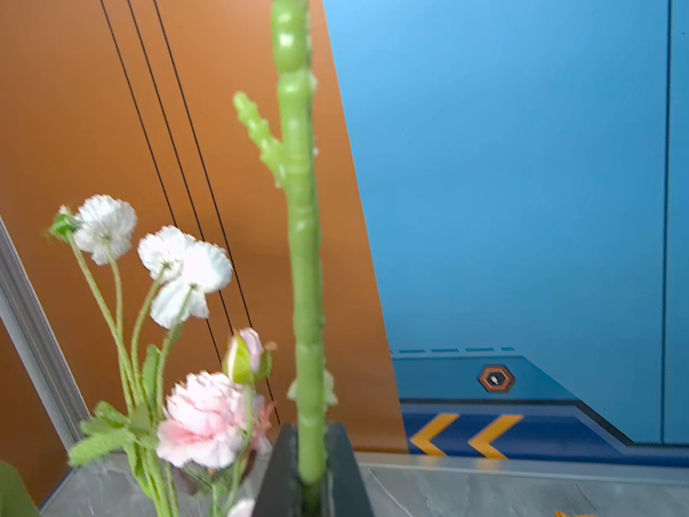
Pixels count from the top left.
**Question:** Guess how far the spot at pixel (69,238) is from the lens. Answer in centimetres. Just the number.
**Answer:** 31.9

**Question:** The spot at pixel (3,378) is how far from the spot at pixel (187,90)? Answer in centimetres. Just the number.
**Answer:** 56.9

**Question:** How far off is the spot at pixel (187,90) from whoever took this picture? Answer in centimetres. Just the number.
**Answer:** 51.8

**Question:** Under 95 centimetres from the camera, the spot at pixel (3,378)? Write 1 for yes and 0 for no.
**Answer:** 1

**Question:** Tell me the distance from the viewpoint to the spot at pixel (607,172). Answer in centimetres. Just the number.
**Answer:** 48.0

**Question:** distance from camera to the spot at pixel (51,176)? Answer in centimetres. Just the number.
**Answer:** 61.4

